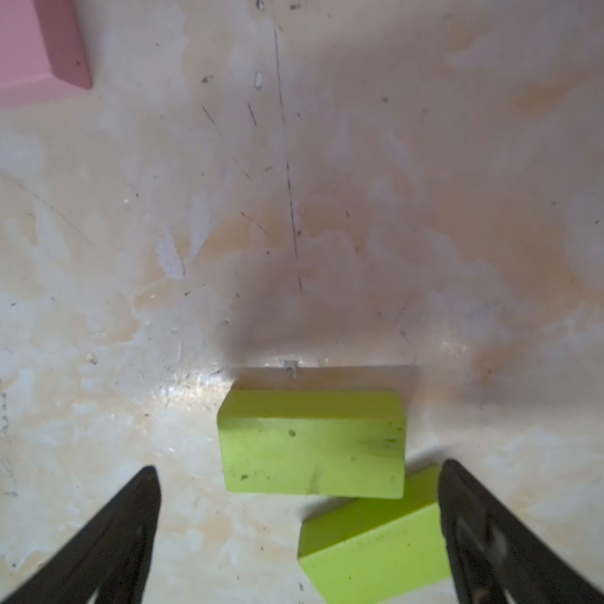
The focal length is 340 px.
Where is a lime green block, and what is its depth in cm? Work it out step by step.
Pixel: (303, 443)
Endpoints: (220, 442), (404, 445)
Size in the image = sqrt((404 - 220)^2 + (445 - 442)^2) = 184 px
Real size: about 6.1 cm
Distance = focal length * real size / size in the image = 340 * 6.1 / 184 = 11.3 cm
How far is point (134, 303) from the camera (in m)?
0.120
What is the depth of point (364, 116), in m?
0.098
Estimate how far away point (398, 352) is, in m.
0.115
